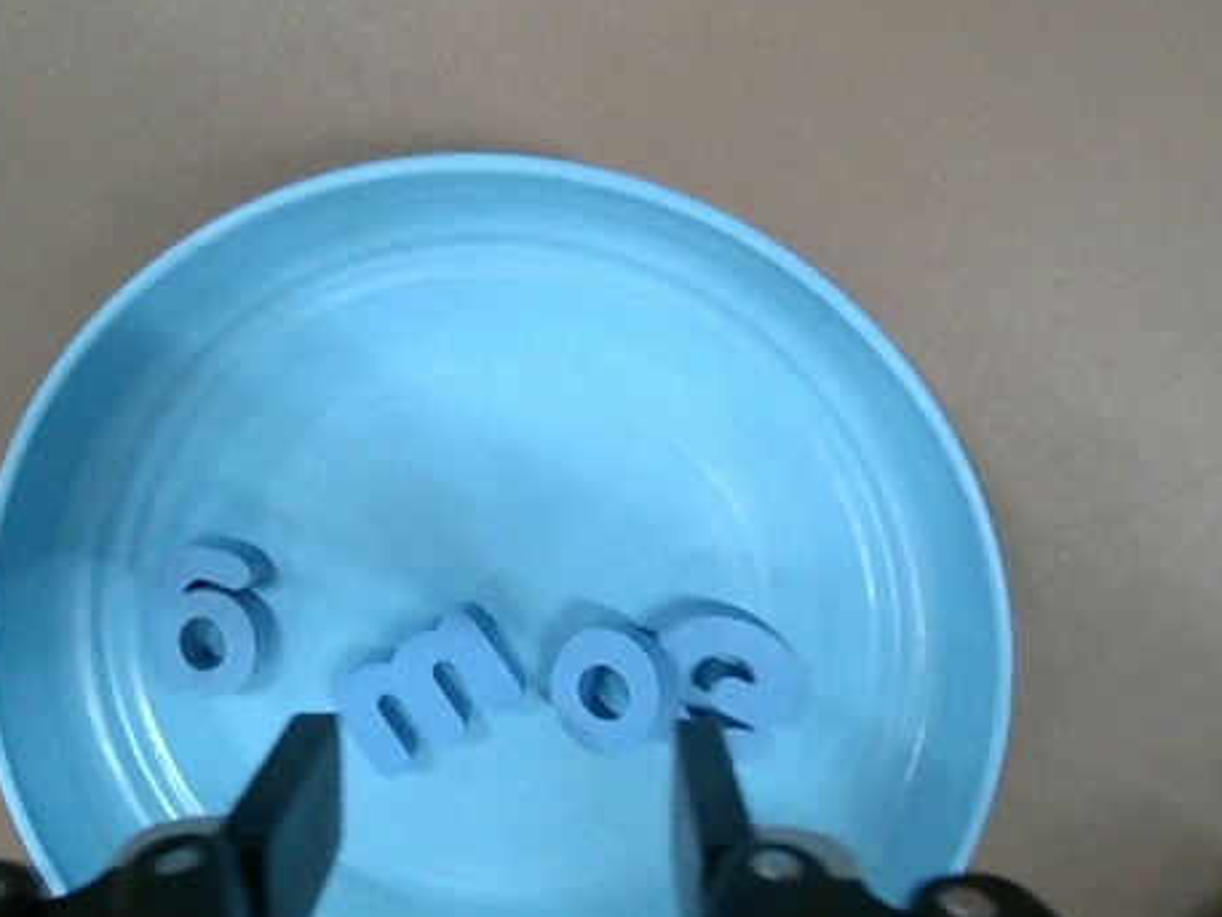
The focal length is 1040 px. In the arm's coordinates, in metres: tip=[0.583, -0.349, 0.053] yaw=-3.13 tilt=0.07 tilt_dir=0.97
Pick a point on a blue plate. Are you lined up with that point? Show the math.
Blue plate: pixel (512, 290)
Going straight down, the gripper lands at: (527, 684)
Offset right in the picture ≈ -0.001 m
Offset up in the picture ≈ 0.079 m
Picture right, in the arm's axes = (cos(yaw), sin(yaw)) = (cos(-3.13), sin(-3.13)) = (-1.000, -0.012)
Picture up, in the arm's axes = (-sin(yaw), cos(yaw)) = (0.012, -1.000)
Move = offset right × picture right + offset up × picture up = -0.001 × (-1.000, -0.012) + 0.079 × (0.012, -1.000) = (0.002, -0.079) m
Target = tip + move = (0.583, -0.349) + (0.002, -0.079) = (0.585, -0.428) m
Distance to move = √(0.002² + (-0.079)²) = 0.079 m
Lined up (within 0.02 m)? 0.079 ≥ 0.02, so no
